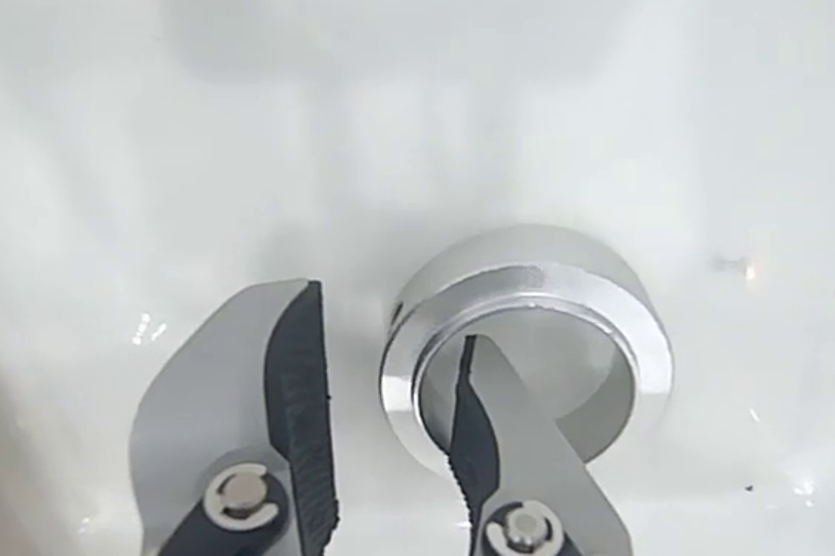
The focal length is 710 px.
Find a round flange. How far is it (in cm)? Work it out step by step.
Position in the image: (555, 296)
Endpoints: (383, 353), (666, 336)
Apparent size = √((666 - 383)² + (353 - 336)²) = 284 px
True size ≈ 4.6 cm
Depth = focal length · true size / apparent size = 710 · 4.6 / 284 = 11.5 cm
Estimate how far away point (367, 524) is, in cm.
15.8
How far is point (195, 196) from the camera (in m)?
0.12
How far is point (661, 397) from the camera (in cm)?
12.0
